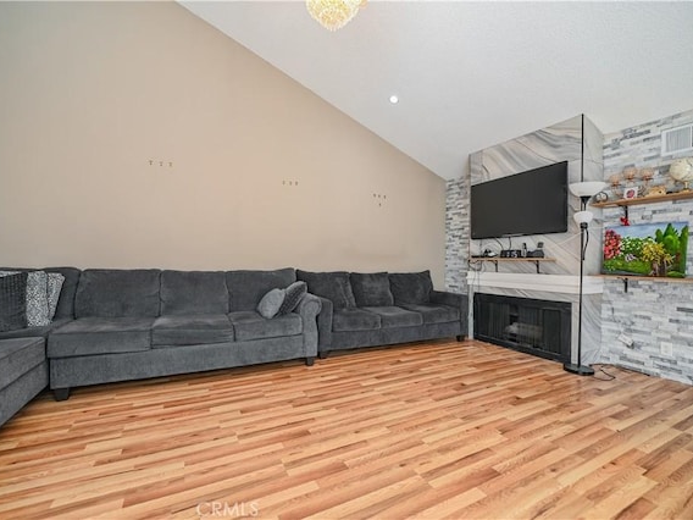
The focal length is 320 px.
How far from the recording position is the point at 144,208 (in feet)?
11.2

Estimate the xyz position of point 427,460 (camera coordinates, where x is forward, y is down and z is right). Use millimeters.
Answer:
(1694, 1043, 420)

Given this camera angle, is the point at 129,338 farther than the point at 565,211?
No

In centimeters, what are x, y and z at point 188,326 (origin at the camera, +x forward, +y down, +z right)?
(269, 56, -133)

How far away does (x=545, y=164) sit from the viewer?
365 cm

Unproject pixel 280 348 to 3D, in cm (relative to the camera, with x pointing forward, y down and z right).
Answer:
(303, 83, -63)

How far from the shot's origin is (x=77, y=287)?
2928 millimetres

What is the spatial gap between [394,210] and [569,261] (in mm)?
2284

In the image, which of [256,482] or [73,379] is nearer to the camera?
[256,482]

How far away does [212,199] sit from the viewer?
147 inches

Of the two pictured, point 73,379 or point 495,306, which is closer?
point 73,379

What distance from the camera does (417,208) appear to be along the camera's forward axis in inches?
199

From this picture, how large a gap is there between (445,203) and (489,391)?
334cm

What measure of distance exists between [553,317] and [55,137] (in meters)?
5.44

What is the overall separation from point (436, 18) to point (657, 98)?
2044 mm

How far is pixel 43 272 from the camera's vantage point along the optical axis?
2.72m

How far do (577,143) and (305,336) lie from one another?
3.37 m

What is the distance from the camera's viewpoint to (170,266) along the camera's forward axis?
355 centimetres

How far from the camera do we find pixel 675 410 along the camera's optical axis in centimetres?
236

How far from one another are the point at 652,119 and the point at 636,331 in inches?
79.3

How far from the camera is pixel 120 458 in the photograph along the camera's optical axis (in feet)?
5.43

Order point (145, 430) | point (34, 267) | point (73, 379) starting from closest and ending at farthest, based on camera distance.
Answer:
point (145, 430) < point (73, 379) < point (34, 267)

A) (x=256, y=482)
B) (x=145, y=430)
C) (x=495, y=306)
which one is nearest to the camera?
(x=256, y=482)
